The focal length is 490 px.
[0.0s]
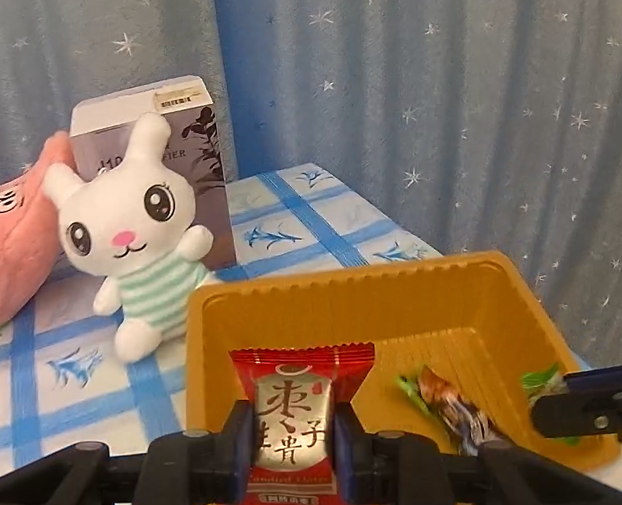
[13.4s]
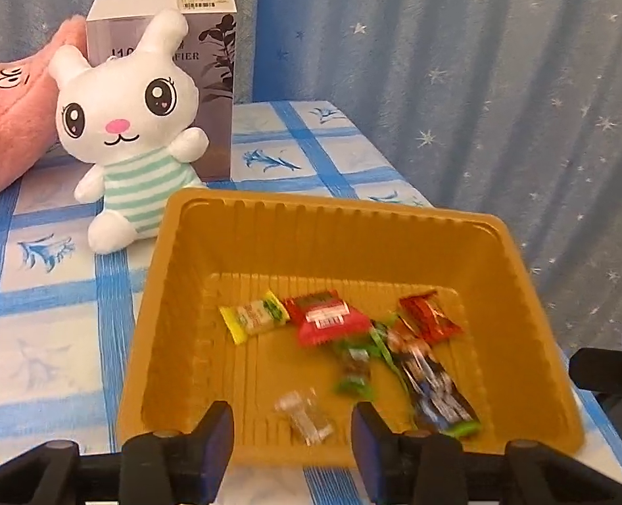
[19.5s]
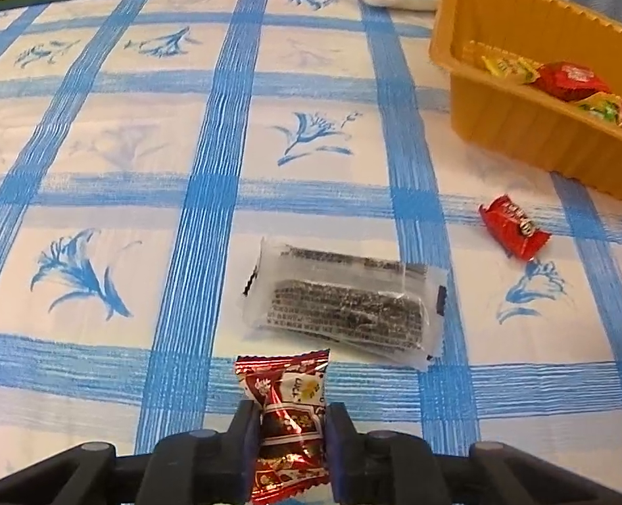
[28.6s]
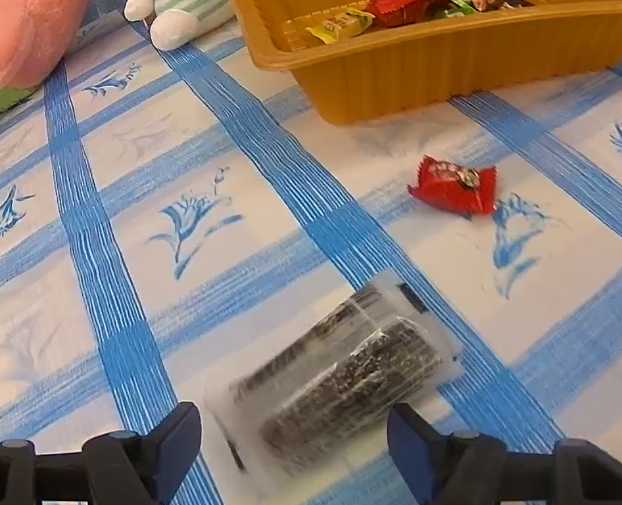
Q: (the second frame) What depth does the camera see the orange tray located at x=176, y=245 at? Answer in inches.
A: Approximately 13.1 inches.
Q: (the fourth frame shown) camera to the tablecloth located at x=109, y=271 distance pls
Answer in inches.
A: Approximately 9.7 inches.
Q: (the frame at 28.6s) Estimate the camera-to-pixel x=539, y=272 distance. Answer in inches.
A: Approximately 7.6 inches.
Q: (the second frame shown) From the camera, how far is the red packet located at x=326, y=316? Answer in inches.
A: Approximately 13.0 inches.
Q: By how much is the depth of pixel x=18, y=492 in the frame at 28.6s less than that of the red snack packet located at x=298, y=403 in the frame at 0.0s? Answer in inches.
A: 2.9 inches.
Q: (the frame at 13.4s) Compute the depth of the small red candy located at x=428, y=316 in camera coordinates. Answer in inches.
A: Approximately 14.6 inches.
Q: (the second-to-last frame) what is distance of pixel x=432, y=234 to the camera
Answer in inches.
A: Approximately 10.4 inches.
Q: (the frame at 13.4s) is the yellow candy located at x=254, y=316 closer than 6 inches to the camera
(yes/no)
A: No.
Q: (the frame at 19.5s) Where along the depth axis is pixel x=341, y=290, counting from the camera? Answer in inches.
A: Approximately 8.2 inches.
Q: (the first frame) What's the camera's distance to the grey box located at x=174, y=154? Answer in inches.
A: Approximately 17.2 inches.
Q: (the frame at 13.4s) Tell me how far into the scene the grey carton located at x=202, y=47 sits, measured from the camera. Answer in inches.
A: Approximately 16.1 inches.
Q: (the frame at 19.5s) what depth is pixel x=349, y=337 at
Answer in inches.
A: Approximately 8.0 inches.
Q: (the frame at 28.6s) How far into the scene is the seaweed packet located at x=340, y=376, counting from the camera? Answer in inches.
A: Approximately 6.3 inches.
